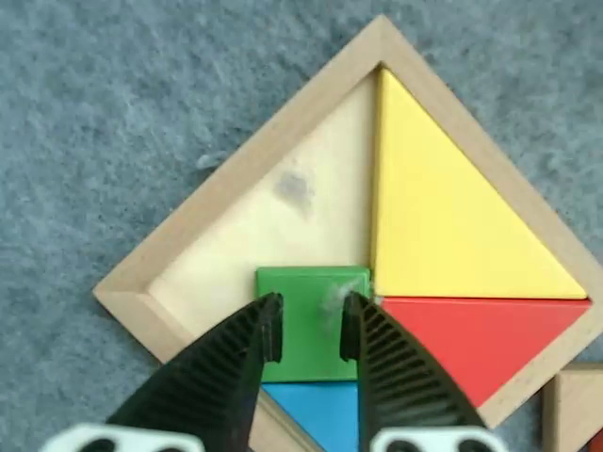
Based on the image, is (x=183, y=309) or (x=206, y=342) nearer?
(x=206, y=342)

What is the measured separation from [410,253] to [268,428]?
0.071 meters

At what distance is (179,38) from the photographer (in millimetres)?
131

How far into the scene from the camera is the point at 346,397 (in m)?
0.137

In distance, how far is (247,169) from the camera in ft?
0.415

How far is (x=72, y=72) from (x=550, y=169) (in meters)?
0.155

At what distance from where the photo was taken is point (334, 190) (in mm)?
136

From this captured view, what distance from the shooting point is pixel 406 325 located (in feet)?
0.432

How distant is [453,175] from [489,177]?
0.037ft

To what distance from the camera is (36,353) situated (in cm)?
13.8

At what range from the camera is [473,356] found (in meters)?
0.134

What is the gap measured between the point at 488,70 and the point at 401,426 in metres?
0.112

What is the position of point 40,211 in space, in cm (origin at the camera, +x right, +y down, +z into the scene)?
(-8.6, -0.5, 13.4)

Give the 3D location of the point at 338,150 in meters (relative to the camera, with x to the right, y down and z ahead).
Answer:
(0.008, -0.024, 0.134)

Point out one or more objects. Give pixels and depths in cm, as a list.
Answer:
- green square (312,292): 13.1 cm
- yellow triangle (443,216): 13.0 cm
- plain wooden triangle (574,410): 13.7 cm
- square wooden tray (236,165): 12.6 cm
- red triangle (463,339): 13.3 cm

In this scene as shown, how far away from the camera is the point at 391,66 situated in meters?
0.126

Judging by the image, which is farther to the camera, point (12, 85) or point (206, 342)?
point (12, 85)
